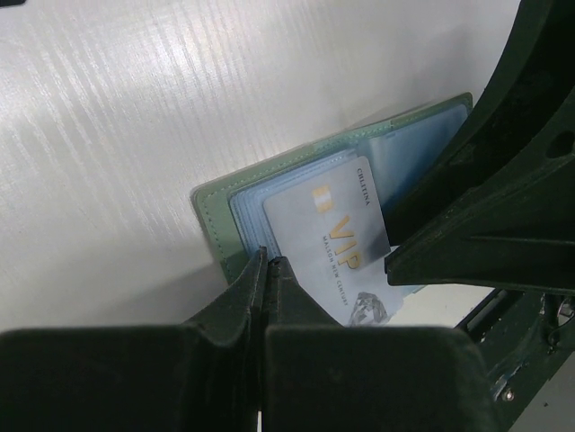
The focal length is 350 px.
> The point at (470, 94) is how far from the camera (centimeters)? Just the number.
20.3
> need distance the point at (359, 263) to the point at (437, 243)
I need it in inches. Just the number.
1.6
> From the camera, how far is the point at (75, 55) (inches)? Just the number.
4.4
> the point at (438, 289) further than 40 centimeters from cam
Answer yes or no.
no
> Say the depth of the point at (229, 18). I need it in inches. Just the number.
5.2
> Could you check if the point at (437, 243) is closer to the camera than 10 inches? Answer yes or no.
yes
